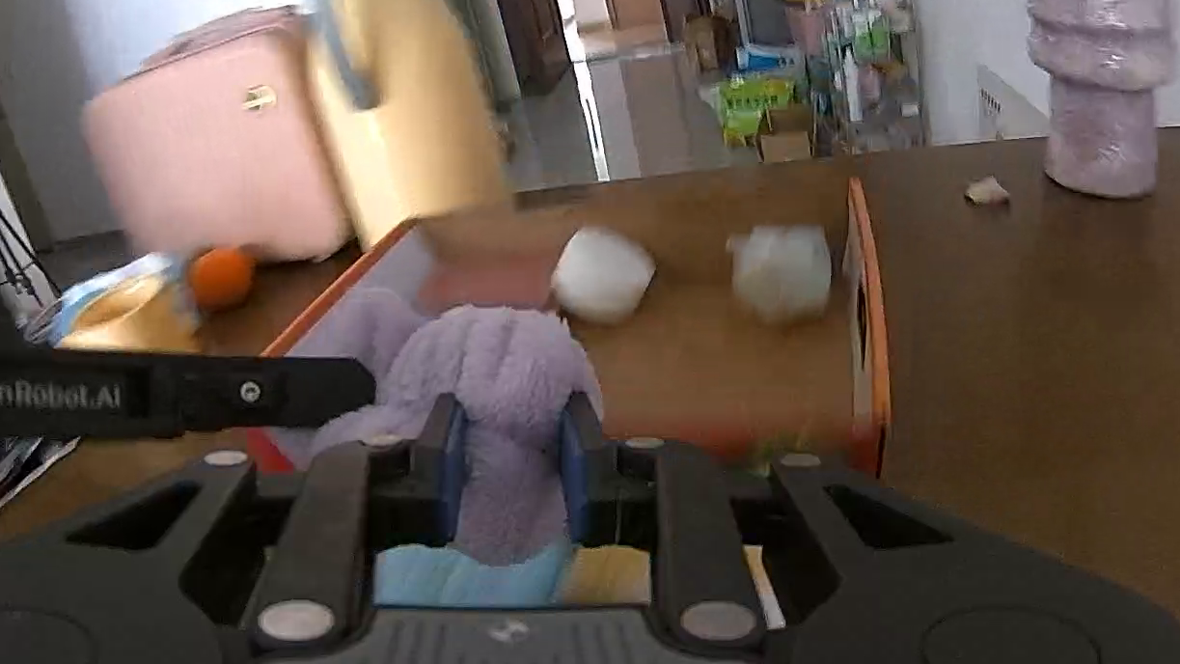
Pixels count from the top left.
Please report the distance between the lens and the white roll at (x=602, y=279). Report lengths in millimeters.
The white roll at (x=602, y=279) sits about 460 millimeters away.
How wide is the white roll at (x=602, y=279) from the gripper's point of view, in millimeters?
Something like 62 millimeters.
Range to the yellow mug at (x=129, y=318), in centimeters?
Maybe 51.5 centimeters.
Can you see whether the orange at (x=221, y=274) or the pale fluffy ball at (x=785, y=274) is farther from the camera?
The more distant is the orange.
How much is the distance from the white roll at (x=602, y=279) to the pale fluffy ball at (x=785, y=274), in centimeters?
About 11.8 centimeters apart.
